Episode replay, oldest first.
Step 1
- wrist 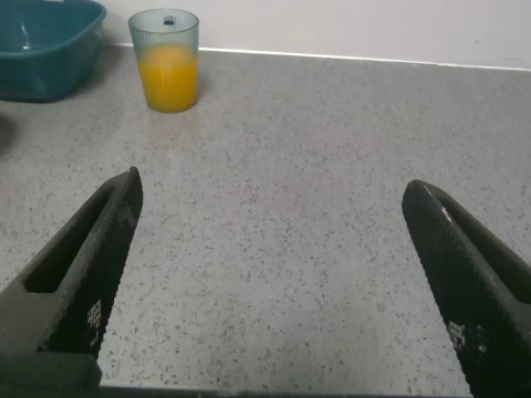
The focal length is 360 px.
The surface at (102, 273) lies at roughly 87 mm from the camera.
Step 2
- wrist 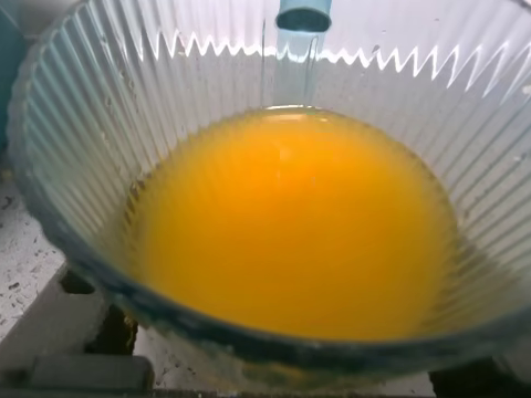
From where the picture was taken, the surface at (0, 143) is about 164 mm away.
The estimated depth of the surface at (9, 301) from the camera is 132 mm.
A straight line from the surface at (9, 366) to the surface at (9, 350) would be 3 mm long.
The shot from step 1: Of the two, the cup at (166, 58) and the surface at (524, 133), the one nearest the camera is the cup at (166, 58).
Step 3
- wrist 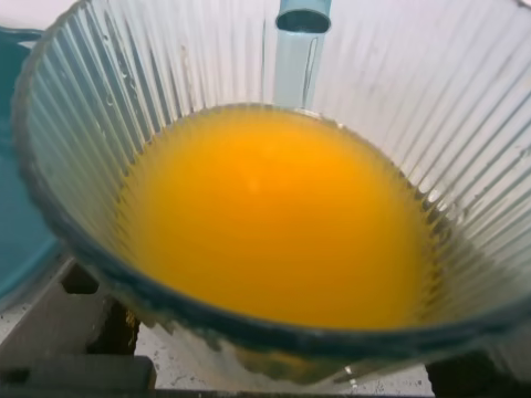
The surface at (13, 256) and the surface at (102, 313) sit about 216 mm from each other.
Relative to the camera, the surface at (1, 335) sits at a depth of 209 mm.
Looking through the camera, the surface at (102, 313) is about 73 mm away.
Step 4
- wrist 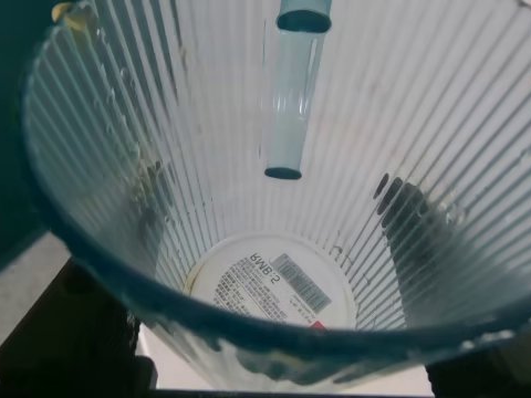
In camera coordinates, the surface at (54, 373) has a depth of 60 mm.
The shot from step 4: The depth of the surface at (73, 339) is 64 mm.
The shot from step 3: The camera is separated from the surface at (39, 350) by 63 mm.
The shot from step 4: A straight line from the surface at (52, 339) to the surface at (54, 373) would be 7 mm long.
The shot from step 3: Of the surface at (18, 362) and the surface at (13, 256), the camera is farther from the surface at (13, 256).
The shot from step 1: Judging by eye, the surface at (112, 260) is 93 mm from the camera.
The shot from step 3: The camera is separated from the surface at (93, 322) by 71 mm.
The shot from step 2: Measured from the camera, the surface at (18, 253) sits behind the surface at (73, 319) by 73 mm.
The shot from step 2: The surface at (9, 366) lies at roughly 60 mm from the camera.
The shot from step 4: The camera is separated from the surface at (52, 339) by 64 mm.
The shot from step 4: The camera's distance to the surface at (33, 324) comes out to 67 mm.
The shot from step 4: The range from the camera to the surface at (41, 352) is 62 mm.
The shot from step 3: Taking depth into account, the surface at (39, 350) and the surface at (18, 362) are 4 mm apart.
